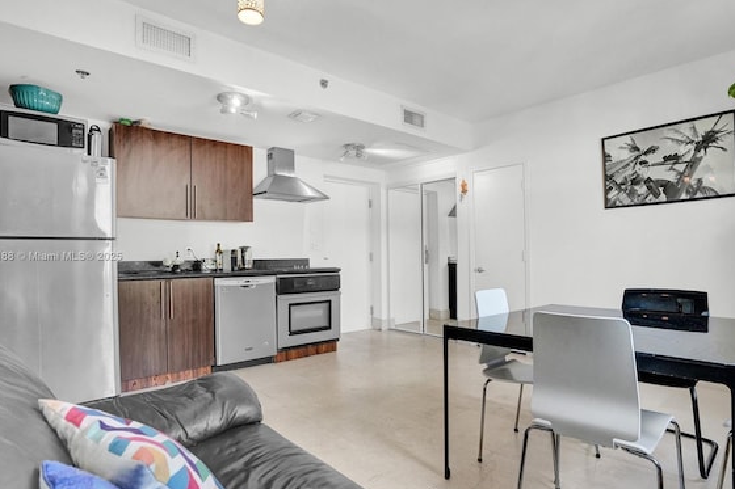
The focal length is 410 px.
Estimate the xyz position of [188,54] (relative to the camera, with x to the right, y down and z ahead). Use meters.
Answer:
(-1.21, -1.28, 2.81)

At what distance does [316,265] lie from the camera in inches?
214

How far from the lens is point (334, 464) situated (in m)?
2.10

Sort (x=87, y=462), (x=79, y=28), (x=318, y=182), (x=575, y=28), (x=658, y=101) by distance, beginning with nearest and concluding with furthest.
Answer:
1. (x=87, y=462)
2. (x=79, y=28)
3. (x=575, y=28)
4. (x=658, y=101)
5. (x=318, y=182)

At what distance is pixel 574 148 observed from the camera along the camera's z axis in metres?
4.11

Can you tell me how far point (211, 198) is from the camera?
420 cm

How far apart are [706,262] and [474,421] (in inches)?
94.3

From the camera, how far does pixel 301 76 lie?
11.1ft

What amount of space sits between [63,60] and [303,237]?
10.2 ft

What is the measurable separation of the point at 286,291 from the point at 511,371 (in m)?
2.66

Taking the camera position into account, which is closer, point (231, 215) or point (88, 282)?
point (88, 282)

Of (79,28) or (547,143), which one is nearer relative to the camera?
(79,28)

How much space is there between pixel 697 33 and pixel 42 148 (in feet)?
15.3

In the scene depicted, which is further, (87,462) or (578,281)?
(578,281)

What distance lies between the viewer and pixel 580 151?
13.3ft

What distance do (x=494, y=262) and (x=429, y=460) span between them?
300 centimetres

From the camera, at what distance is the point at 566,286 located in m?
4.12

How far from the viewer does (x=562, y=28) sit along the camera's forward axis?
9.51 feet

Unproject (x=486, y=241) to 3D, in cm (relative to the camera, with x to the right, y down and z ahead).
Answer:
(142, -3, 481)

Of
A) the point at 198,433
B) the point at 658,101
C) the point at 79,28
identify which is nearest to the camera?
the point at 198,433

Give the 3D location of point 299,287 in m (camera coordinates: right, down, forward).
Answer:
(-0.73, 0.47, 4.39)

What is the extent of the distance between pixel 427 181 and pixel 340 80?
2.26 m

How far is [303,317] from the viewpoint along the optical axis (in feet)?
14.5
